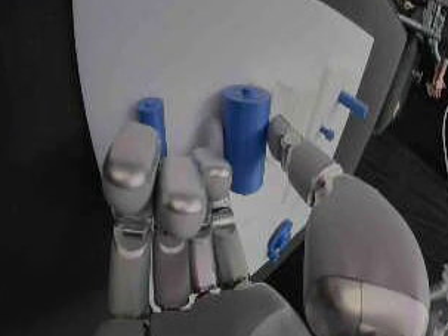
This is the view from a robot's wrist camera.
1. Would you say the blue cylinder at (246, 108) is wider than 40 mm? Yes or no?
no
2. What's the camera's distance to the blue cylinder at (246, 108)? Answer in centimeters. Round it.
roughly 12 cm
